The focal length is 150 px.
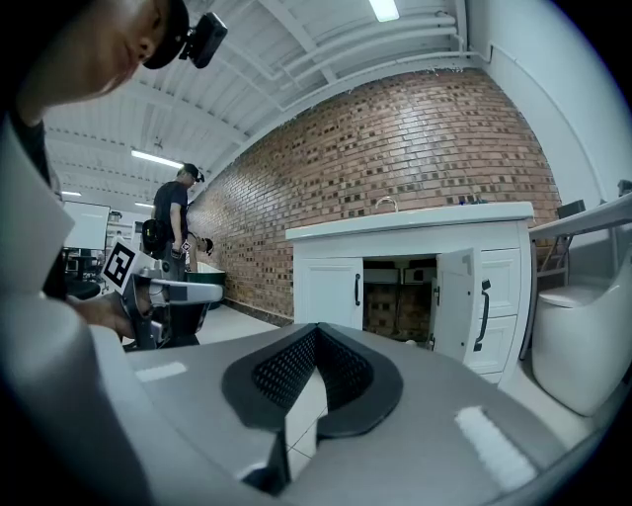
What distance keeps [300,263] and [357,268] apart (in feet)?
0.937

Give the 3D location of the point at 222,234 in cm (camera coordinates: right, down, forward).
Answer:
(-158.2, -28.8, 224.3)

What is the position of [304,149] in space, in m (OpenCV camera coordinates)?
(-0.132, -1.053, 1.359)

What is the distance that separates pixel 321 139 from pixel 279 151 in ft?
1.945

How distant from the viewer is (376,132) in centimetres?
96.8

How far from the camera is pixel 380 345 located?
0.077m

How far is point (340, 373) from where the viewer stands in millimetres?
79

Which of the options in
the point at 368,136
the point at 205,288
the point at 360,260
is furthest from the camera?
the point at 368,136

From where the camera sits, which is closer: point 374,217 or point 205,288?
point 205,288

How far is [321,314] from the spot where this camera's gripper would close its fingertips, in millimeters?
589

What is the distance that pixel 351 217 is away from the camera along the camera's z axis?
1080 mm

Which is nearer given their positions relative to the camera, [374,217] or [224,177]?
[374,217]

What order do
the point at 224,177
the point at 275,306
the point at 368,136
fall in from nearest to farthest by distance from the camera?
the point at 368,136
the point at 275,306
the point at 224,177

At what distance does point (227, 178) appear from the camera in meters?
2.308

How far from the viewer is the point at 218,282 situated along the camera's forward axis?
2001mm

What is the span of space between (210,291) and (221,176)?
329.1cm

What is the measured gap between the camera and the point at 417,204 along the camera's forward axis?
2.712 feet

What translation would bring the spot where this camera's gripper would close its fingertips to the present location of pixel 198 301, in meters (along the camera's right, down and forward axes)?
(-0.157, 0.016, 0.063)

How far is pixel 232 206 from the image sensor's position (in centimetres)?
209.8

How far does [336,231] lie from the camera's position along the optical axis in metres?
0.587

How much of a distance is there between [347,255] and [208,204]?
11.439 ft

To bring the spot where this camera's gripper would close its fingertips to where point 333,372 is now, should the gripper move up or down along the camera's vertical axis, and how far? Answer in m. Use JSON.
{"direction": "down", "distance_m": 0.028}

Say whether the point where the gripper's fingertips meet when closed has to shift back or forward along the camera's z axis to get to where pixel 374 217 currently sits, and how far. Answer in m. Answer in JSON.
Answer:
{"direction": "forward", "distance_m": 0.402}

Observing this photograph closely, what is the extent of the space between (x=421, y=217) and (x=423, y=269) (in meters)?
0.456

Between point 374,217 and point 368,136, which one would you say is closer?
point 374,217

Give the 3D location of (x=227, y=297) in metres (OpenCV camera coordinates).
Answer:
(-1.414, 0.726, 2.093)

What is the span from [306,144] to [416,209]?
1232 mm
